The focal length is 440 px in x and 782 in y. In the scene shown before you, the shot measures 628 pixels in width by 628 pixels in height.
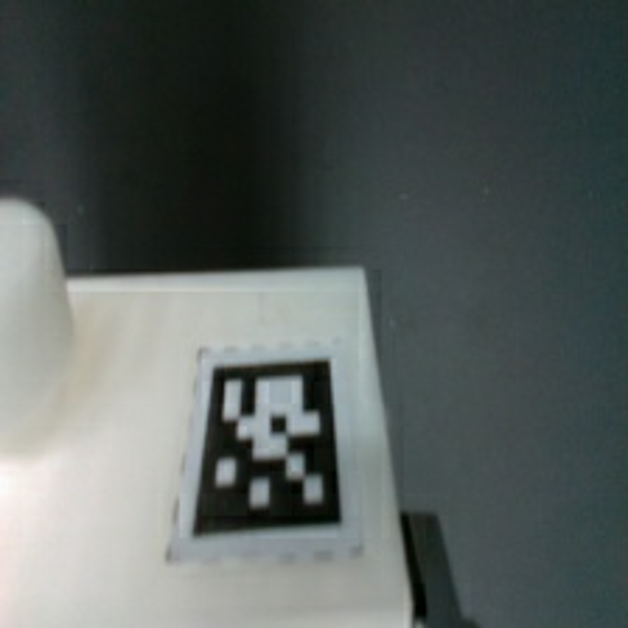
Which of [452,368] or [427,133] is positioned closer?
[427,133]

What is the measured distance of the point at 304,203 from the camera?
0.463 feet

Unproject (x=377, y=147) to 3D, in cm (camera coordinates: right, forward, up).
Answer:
(1.8, 13.7, 2.8)

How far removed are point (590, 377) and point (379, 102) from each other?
0.106 metres

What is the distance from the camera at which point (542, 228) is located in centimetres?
15.0

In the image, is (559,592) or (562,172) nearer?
(562,172)

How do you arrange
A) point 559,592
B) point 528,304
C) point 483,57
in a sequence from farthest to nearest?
point 559,592 > point 528,304 > point 483,57

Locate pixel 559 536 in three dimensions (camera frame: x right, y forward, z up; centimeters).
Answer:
(10.6, 19.6, -5.7)

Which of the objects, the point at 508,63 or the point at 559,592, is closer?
the point at 508,63

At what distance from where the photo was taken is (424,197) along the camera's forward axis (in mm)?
143

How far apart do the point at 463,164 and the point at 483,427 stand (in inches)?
2.55

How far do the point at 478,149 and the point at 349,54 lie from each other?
0.147 ft

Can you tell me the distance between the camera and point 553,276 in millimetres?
156

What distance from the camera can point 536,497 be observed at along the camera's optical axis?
188 mm

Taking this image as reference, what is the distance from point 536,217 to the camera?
148mm

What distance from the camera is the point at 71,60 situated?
0.407ft

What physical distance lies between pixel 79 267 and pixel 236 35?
6.7cm

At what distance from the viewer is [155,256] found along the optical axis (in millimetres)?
143

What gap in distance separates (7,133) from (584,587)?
9.89 inches

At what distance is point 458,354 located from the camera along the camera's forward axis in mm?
163

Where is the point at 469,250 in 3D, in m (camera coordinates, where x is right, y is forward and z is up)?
(0.051, 0.150, 0.011)

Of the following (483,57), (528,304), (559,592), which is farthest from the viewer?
(559,592)
